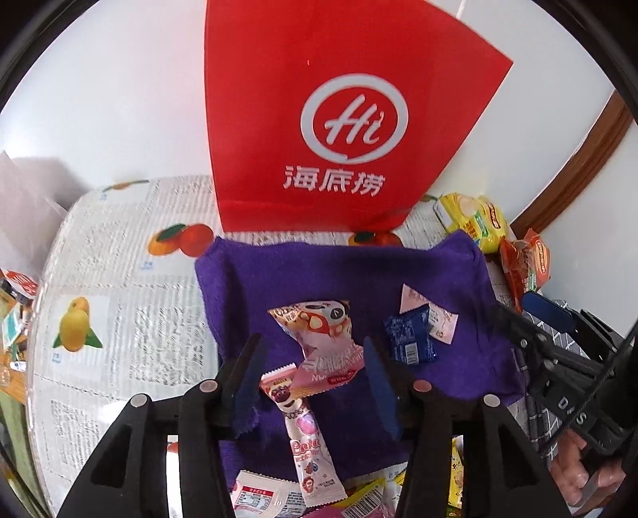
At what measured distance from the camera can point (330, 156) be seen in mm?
188

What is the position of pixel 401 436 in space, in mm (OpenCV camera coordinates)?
(28, 51, 63)

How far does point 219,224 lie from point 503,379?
1.338 feet

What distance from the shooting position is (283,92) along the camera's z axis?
130 mm

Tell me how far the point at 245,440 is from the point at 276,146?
23.2 cm

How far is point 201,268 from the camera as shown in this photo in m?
0.208

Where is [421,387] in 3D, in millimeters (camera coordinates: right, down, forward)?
(38, 39, 74)

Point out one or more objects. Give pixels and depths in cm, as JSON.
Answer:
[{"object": "bench", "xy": [120, 319], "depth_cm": 19.0}, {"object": "long pink bear-print snack stick", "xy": [307, 442], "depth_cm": 14.5}, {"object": "pink panda packet", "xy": [319, 335], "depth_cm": 17.8}, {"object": "purple towel", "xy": [279, 275], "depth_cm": 23.4}]

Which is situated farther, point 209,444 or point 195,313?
point 195,313

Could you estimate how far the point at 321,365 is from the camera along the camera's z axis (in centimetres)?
16.3

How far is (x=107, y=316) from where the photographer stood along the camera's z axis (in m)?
0.187

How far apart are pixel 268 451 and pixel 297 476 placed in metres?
0.035

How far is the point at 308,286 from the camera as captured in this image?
0.800ft

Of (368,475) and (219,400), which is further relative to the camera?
(368,475)

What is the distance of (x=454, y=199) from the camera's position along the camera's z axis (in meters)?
0.328

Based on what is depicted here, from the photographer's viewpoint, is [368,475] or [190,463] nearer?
[190,463]

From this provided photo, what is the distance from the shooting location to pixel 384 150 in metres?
0.183

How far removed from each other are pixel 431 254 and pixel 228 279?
22.9cm
